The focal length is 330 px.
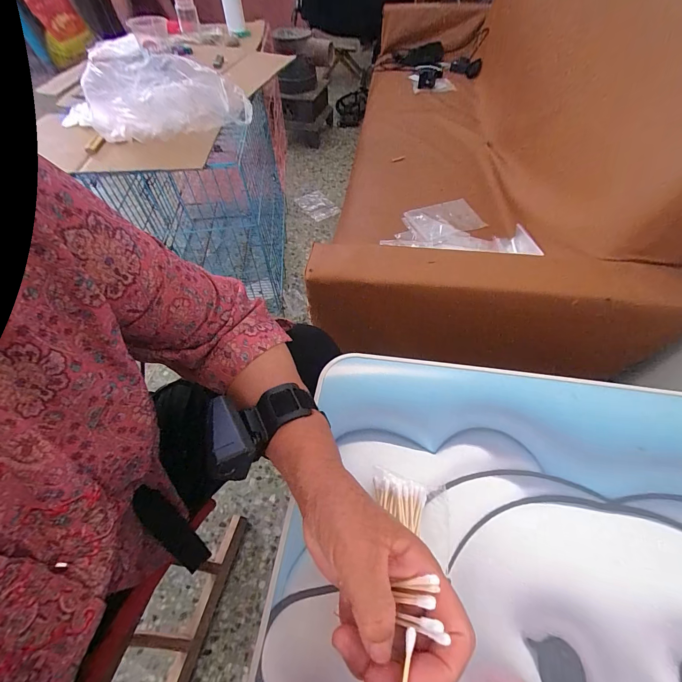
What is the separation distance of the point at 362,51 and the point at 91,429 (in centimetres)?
224.1

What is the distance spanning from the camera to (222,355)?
319mm

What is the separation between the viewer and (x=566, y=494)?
0.29 meters

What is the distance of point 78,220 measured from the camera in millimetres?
209

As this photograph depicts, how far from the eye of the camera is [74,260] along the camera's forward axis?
0.21 metres

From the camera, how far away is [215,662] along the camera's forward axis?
0.62 metres

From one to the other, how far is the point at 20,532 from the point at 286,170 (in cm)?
149.5

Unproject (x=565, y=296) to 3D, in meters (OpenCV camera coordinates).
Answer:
(0.346, -0.069, 0.514)

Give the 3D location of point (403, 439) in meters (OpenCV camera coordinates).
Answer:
(0.062, 0.097, 0.329)

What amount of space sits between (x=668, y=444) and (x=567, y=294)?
263mm

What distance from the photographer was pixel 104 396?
25.2 cm

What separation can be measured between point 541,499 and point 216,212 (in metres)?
0.80

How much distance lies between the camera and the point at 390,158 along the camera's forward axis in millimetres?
1033

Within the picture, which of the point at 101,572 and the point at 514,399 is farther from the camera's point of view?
the point at 514,399

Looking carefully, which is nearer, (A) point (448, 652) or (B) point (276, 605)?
(A) point (448, 652)

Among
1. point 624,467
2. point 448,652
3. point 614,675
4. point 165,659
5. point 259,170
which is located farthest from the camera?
point 259,170

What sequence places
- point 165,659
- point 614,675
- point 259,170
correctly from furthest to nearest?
1. point 259,170
2. point 165,659
3. point 614,675

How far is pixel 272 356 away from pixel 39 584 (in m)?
0.23

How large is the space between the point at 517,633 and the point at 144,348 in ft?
1.24

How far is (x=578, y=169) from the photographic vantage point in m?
1.01

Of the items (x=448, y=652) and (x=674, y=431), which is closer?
(x=448, y=652)

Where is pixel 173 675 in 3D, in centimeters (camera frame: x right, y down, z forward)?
(-30.1, 60.0, 59.9)

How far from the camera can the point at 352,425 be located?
341mm
